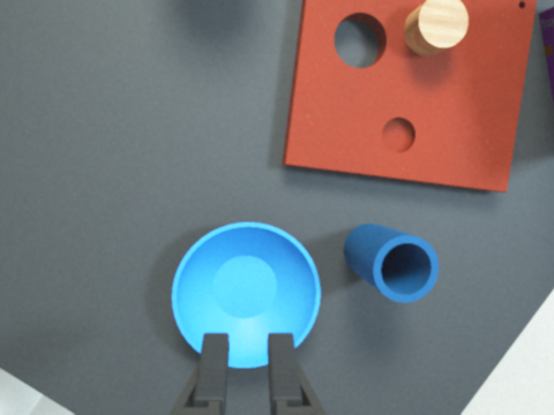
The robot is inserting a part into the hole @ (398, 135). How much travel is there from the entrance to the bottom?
0.6 centimeters
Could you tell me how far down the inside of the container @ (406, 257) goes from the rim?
5.3 centimeters
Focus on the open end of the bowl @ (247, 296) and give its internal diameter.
7.6 centimeters
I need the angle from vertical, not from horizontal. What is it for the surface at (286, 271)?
52°
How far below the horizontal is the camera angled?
81°
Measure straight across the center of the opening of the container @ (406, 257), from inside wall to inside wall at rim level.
2.6 centimeters
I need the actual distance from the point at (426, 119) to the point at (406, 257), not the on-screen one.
8.0 centimeters
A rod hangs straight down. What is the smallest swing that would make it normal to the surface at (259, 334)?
39°
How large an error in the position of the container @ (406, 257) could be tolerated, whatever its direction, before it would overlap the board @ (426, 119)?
2.8 centimeters
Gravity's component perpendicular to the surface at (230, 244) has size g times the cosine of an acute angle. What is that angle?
39°
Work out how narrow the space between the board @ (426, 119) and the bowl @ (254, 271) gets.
3.5 centimeters
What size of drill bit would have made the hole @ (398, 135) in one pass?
2.0 centimeters
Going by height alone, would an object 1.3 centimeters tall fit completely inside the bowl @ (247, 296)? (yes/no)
yes
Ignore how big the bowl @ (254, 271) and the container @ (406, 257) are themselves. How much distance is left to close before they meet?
2.1 centimeters
